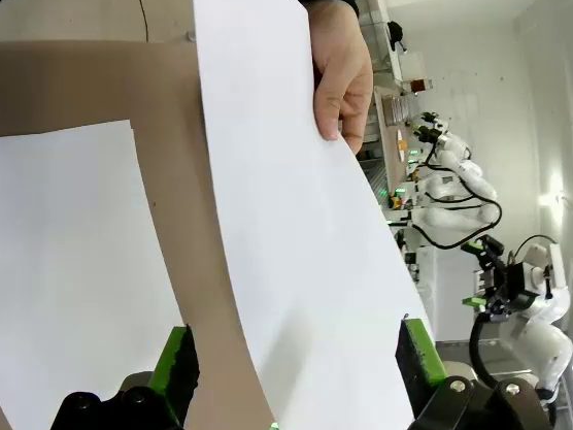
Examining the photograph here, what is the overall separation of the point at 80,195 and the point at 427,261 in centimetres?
228.6

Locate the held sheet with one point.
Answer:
[310, 260]

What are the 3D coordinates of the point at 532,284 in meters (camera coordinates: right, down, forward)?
(0.409, 0.111, 0.516)

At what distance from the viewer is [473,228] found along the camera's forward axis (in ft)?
6.69

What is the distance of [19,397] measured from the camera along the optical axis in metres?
0.21

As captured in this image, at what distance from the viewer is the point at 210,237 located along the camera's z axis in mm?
467

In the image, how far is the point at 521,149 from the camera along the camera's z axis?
4.14 m

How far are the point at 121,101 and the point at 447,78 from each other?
16.238 ft

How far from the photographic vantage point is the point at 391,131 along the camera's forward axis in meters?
2.17

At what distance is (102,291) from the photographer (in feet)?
1.00

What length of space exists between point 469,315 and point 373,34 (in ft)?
9.14

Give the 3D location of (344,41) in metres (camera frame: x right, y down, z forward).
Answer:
(0.041, -0.123, 0.243)

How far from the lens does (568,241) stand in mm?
3397

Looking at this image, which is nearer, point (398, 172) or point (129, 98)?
point (129, 98)

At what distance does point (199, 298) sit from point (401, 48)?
11.874 ft

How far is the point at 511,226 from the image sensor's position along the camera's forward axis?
439.4 cm

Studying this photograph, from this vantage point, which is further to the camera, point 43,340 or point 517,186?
point 517,186
